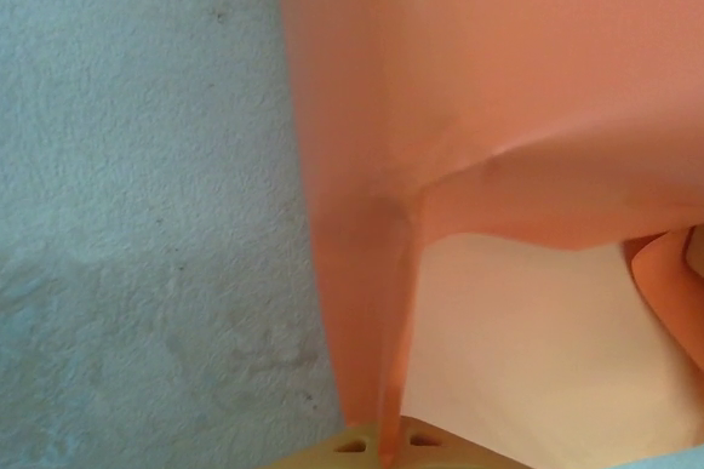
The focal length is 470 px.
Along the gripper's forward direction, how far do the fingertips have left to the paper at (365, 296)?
2.3 centimetres
